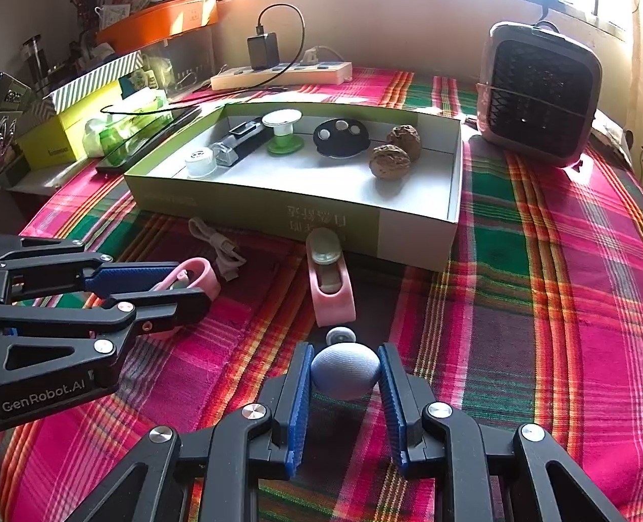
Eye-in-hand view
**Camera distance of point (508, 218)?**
The camera is 18.6 cm from point (508, 218).

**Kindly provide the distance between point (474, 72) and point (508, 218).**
I'd say 44.7 cm.

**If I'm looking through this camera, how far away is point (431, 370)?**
12.4 cm from the camera.

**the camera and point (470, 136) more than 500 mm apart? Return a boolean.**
false

